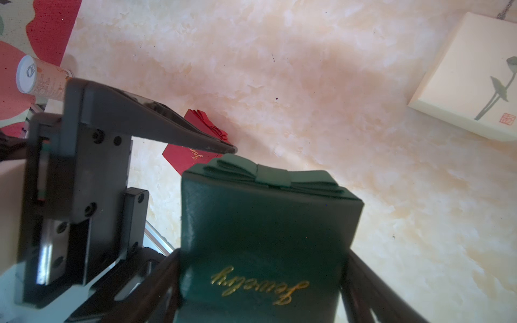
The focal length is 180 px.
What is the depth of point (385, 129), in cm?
22.7
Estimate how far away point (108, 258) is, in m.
0.121
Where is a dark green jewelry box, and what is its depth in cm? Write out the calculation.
Location: (245, 234)
Edge pixels: (181, 237), (349, 245)
Size in the image = sqrt((349 - 181)**2 + (245 - 237)**2) = 168 px
Actual size ~ 7.4 cm
Depth = focal length * actual size / size in the image = 180 * 7.4 / 168 = 7.9 cm
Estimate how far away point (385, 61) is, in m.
0.230
